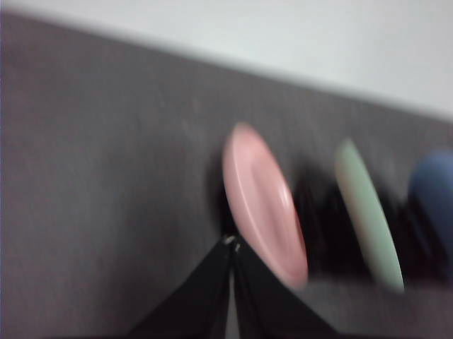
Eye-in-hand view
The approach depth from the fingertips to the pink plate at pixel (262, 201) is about 0.269m.
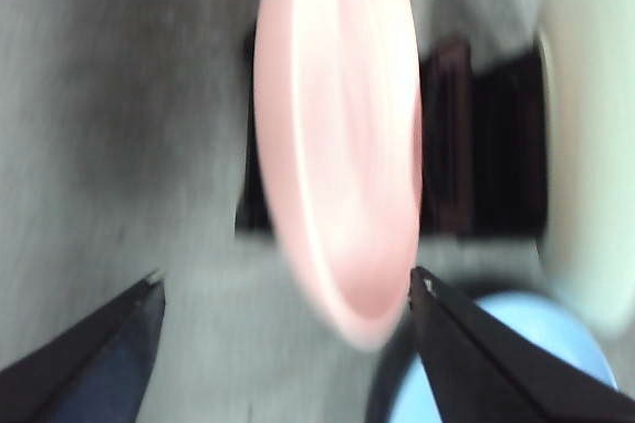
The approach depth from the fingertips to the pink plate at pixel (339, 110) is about 0.146m.
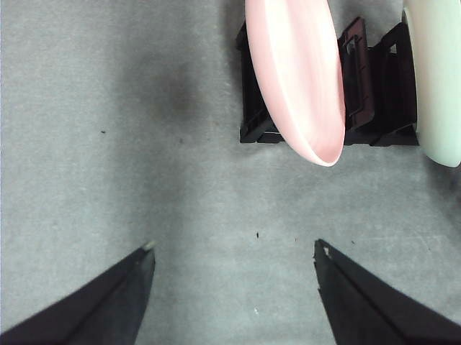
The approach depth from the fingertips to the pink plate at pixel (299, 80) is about 0.221m.
